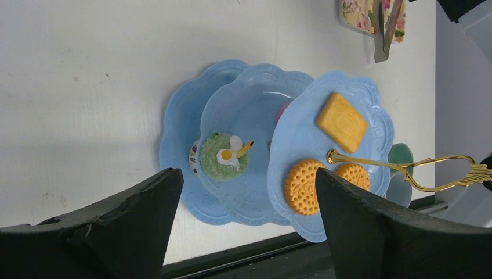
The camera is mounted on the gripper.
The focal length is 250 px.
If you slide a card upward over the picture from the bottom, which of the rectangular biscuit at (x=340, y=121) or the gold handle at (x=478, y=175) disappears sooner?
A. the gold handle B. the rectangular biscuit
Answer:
A.
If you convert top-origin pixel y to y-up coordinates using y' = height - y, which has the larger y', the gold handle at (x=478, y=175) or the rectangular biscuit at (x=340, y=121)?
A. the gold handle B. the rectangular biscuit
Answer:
B.
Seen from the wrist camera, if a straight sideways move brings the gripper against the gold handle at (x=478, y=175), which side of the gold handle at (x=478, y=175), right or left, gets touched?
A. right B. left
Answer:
B.
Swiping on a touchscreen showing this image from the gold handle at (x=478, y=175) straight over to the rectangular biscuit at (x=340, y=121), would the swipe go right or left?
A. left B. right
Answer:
A.
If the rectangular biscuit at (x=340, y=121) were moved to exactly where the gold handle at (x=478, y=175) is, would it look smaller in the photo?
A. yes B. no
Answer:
B.
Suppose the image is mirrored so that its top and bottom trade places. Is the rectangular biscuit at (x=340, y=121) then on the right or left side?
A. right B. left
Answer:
A.
